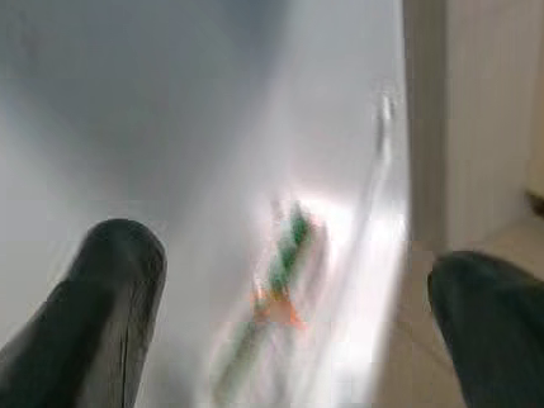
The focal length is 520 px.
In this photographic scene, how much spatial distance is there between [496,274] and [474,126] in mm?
975

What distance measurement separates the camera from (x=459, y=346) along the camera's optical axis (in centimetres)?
8.9

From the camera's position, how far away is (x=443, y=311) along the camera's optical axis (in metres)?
0.095

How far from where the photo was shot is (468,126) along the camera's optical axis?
0.973 m

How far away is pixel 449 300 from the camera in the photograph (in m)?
0.092

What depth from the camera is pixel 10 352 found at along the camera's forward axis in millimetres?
59

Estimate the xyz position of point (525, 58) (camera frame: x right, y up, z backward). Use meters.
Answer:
(0.463, 0.265, -0.968)

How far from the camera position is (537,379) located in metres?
0.065

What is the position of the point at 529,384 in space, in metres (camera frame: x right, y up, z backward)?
(0.033, -0.023, -0.067)

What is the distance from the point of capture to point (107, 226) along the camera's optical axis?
0.091 metres

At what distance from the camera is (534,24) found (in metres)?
0.943

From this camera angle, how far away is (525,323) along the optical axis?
68 millimetres

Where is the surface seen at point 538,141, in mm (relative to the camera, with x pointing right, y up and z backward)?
(538, 127, -1068)
